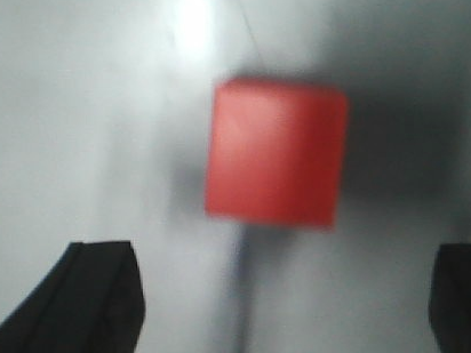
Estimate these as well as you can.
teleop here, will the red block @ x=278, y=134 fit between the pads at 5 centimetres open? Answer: Yes
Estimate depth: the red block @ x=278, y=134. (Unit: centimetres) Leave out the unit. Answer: 16
